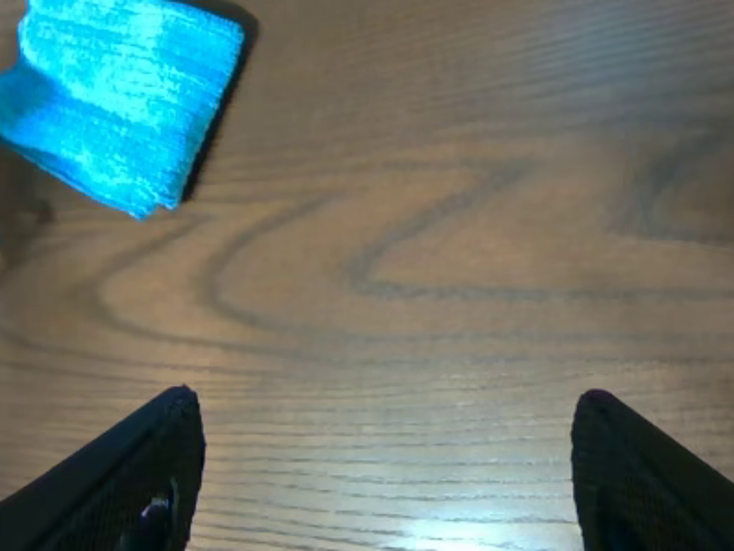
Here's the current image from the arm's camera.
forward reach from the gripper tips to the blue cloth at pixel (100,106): 28cm.
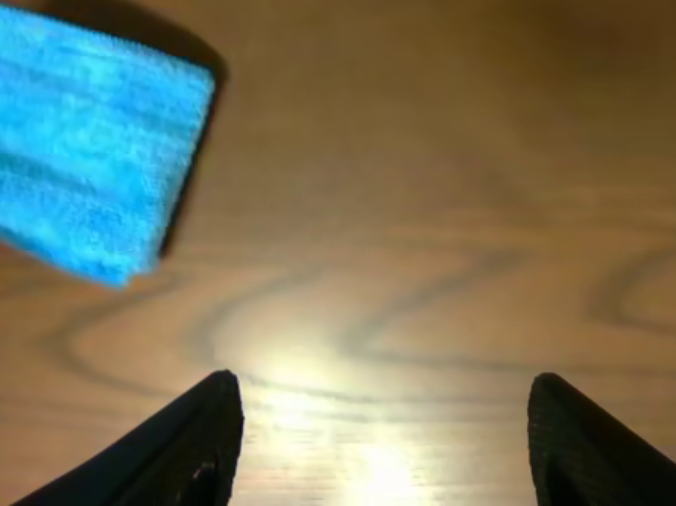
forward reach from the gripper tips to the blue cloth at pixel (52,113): 19cm.
